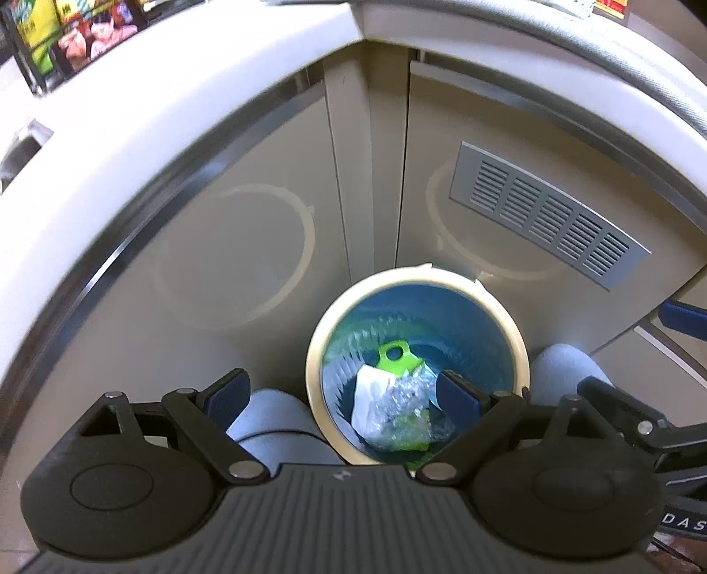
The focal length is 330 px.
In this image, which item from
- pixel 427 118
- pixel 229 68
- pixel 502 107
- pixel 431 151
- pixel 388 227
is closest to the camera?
pixel 229 68

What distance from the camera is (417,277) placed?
0.446 m

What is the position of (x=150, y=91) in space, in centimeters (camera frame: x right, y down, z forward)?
(-10.6, -10.9, 12.8)

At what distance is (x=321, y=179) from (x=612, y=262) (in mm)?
324

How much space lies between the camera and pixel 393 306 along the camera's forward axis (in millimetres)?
509

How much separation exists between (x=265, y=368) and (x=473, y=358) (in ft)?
1.097

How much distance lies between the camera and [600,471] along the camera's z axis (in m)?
0.047

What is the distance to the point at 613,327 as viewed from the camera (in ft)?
1.062

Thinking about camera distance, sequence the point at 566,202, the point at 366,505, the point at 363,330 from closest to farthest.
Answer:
1. the point at 366,505
2. the point at 566,202
3. the point at 363,330

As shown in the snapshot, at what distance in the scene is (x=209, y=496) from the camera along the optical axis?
4.8 cm

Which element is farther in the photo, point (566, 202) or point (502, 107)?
point (566, 202)

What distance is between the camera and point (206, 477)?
0.054 m

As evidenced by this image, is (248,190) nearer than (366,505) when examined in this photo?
No

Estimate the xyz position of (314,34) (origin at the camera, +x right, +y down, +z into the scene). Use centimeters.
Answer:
(-2.4, -19.0, 18.4)

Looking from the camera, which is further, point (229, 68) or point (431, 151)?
point (431, 151)

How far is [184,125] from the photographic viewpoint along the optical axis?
0.149 metres

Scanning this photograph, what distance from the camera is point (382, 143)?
1.160 ft

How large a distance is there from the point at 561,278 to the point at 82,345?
0.468m

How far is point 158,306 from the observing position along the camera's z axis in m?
0.211

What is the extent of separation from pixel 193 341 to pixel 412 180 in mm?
299

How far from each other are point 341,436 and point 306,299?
0.179m

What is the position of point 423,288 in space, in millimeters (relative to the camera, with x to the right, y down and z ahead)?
(107, -8, 457)
